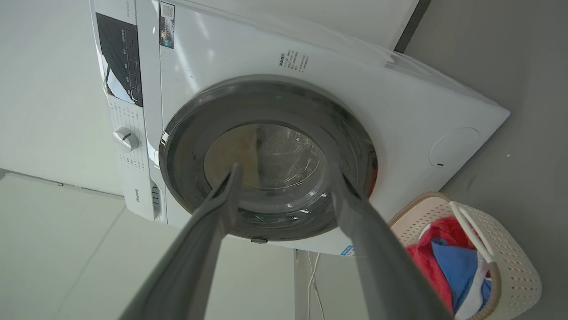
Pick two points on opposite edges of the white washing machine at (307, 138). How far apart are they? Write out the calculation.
Actual size ≈ 80.5 cm
Edge pixels: (108, 100), (459, 167)
Size in pixels = √((459 − 108)² + (167 − 100)²) = 357 px
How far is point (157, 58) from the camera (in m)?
0.379
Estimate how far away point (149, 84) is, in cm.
41.1
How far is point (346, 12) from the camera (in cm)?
82.3
